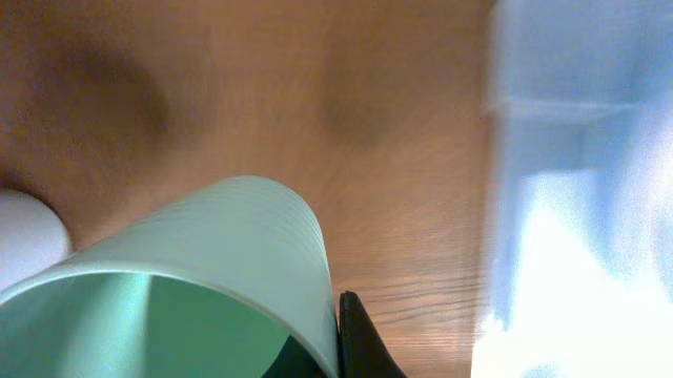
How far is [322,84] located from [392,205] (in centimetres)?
8.7

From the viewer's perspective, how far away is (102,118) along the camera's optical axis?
0.665ft

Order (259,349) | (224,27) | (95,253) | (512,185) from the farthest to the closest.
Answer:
(512,185), (224,27), (259,349), (95,253)

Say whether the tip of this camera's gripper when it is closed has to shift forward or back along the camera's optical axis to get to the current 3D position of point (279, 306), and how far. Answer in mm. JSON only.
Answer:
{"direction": "back", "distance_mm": 21}

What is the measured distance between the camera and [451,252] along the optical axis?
0.228 m

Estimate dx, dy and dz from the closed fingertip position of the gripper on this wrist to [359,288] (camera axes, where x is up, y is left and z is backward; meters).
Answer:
(-0.032, -0.016, -0.134)

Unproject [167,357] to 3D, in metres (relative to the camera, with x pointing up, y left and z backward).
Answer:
(-0.063, 0.064, -0.127)

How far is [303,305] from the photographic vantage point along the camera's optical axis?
8.1 centimetres

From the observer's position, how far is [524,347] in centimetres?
24.3

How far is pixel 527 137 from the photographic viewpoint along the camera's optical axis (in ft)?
0.708

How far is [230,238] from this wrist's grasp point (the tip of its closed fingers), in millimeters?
35

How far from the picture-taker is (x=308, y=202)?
0.217 metres

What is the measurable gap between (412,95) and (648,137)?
0.156m

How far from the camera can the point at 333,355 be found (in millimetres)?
68

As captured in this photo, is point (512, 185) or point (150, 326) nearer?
point (150, 326)

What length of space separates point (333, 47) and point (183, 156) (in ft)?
0.369

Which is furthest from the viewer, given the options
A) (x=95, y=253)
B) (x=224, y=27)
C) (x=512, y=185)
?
(x=512, y=185)

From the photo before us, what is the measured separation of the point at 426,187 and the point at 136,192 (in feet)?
0.599

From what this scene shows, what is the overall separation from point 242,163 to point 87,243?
0.112 meters

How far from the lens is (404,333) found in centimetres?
23.7

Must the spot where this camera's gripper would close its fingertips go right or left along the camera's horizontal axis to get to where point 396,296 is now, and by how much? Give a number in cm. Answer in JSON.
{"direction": "right", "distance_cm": 4.1}

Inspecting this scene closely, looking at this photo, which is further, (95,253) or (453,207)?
(453,207)

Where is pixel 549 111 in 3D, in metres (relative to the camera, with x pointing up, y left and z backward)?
(0.050, -0.134, -0.214)

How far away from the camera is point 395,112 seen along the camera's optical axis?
210 millimetres

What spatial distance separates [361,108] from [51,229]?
200mm

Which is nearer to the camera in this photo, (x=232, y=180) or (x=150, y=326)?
(x=150, y=326)

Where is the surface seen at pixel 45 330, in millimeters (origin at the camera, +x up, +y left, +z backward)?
(-40, 84, -97)
